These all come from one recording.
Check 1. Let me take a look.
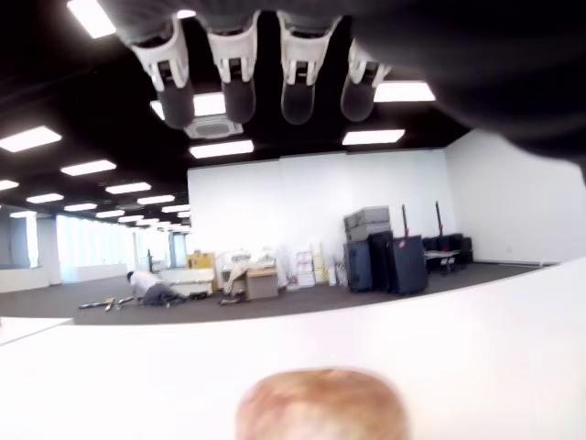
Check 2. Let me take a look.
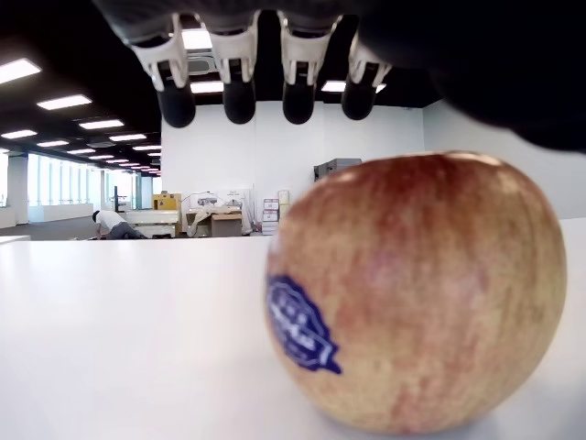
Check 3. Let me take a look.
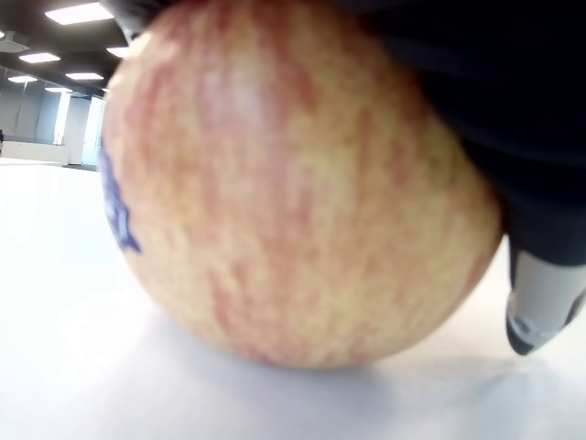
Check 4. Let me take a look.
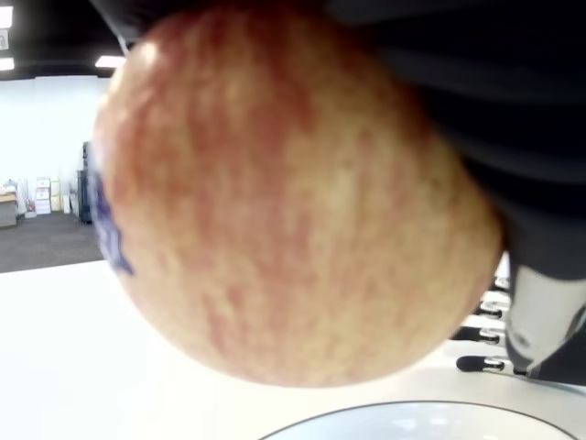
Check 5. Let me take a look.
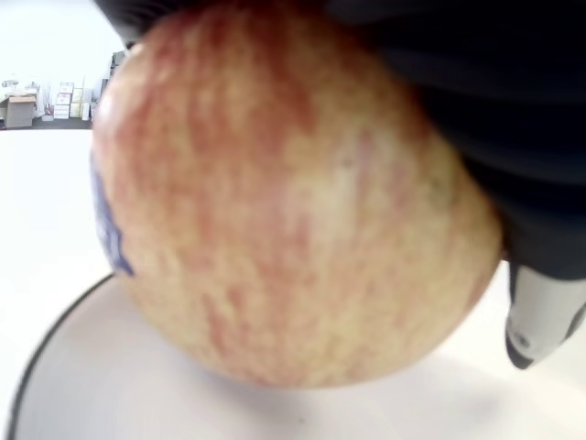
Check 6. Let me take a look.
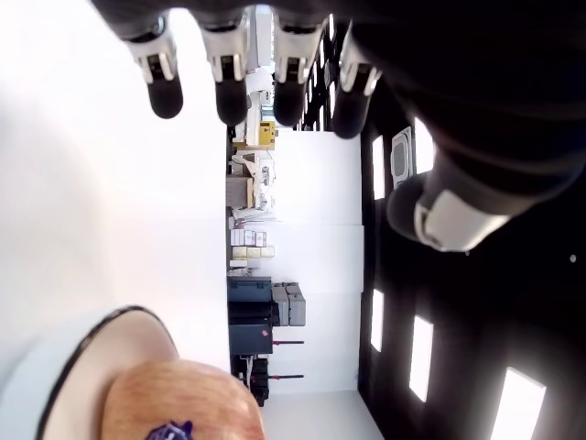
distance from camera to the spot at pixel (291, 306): 4.4m.
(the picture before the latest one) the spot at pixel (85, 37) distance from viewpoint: 3.6m.
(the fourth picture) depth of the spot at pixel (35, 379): 0.2m.
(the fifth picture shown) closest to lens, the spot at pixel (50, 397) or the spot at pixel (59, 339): The spot at pixel (50, 397).
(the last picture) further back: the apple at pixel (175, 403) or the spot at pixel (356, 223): The spot at pixel (356, 223).
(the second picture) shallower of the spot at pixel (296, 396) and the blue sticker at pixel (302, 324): The blue sticker at pixel (302, 324).
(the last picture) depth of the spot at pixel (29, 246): 0.1m.
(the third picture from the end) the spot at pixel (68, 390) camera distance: 0.2m.
